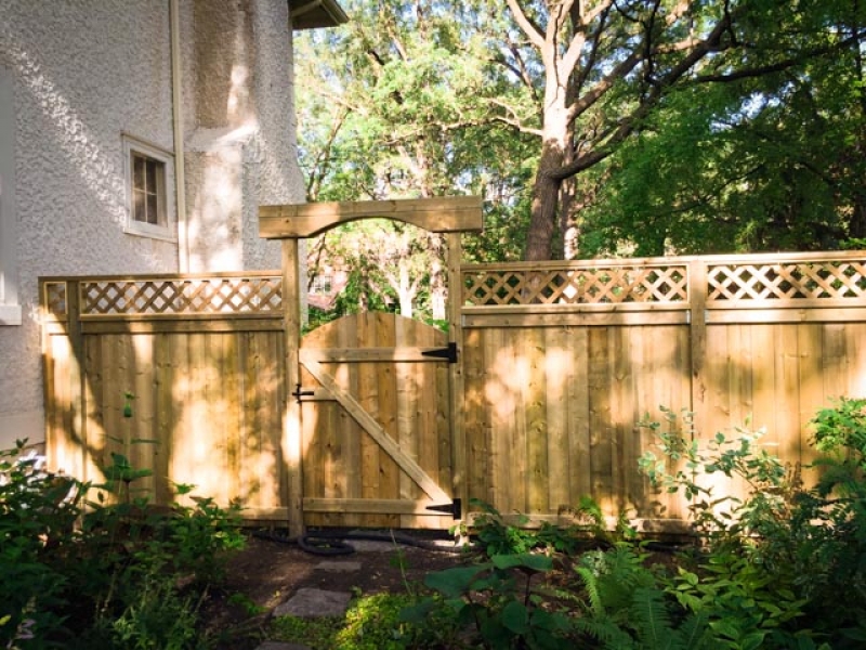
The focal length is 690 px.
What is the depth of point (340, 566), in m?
4.875
